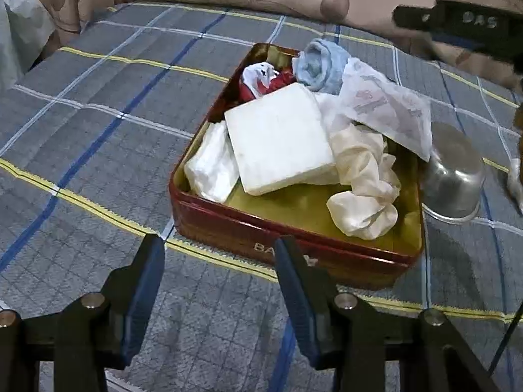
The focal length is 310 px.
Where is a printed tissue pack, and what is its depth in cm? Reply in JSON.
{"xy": [384, 108], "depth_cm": 22.6}
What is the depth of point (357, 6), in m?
0.453
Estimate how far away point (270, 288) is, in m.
0.192
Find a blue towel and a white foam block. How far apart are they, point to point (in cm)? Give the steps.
Blue towel: at (319, 66), depth ≈ 26.2 cm
White foam block: at (279, 138), depth ≈ 22.0 cm
Difference across the image ≈ 8.5 cm
Depth difference = 26.2 - 22.0 = 4.2 cm
Total distance = sqrt(difference across the image^2 + depth difference^2) = sqrt(8.5^2 + 4.2^2) = 9.5 cm
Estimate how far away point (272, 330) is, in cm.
17.0
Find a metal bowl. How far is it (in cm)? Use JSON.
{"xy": [451, 173], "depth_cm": 22.4}
